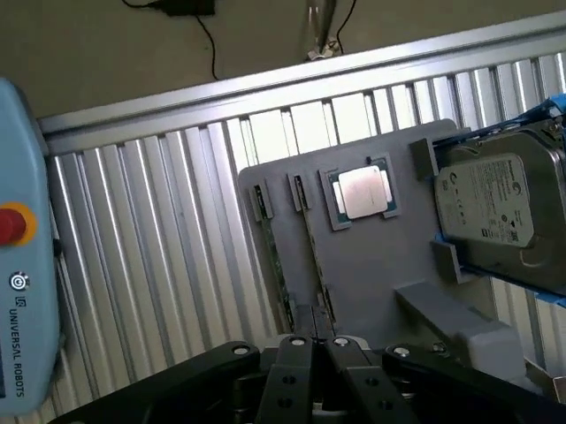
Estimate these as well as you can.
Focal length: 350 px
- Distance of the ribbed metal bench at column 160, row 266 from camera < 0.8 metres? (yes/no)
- yes
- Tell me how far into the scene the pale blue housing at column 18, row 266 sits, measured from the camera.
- 0.29 metres
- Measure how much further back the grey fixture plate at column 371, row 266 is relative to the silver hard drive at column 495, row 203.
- 0.09 metres
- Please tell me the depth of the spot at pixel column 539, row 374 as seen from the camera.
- 0.22 metres
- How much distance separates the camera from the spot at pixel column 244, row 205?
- 0.33 metres
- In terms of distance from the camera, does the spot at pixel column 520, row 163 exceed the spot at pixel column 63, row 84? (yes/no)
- no
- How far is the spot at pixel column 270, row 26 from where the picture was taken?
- 1.16 metres
